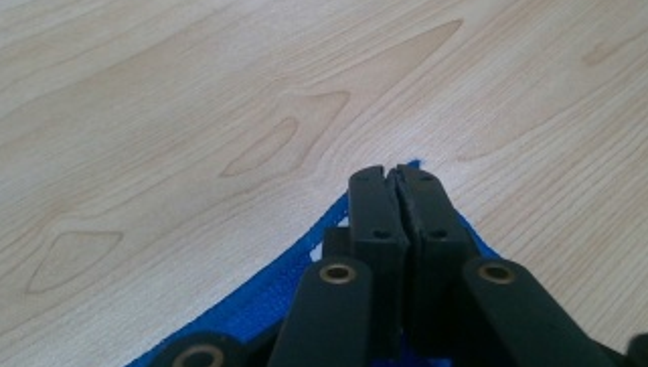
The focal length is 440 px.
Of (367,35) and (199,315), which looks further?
(367,35)

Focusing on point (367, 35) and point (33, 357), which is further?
point (367, 35)

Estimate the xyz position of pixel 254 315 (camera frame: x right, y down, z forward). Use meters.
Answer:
(-0.019, 0.035, 0.119)

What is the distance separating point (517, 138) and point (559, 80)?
4.3 centimetres

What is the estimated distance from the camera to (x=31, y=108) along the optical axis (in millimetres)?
164

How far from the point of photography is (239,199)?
158 mm

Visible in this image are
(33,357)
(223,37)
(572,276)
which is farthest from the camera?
(223,37)

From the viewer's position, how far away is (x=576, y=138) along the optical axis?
0.184 meters

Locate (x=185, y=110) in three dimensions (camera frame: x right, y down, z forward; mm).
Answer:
(-53, -28, 170)

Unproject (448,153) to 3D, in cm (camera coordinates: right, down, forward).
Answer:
(5.0, -1.2, 17.5)

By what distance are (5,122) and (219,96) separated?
0.246ft

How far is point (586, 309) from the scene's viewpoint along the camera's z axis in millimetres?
155

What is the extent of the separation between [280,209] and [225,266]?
0.088ft

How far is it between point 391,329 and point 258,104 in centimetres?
11.6

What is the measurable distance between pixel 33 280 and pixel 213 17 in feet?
0.396

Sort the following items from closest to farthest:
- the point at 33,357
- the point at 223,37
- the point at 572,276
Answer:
the point at 33,357 → the point at 572,276 → the point at 223,37

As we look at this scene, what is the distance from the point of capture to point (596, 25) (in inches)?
8.45

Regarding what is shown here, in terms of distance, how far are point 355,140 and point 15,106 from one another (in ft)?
0.411

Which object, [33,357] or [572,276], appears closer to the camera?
[33,357]

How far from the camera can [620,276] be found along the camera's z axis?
0.161 meters

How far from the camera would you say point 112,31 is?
181 mm

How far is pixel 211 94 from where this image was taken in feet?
0.571

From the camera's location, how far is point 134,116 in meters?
0.167
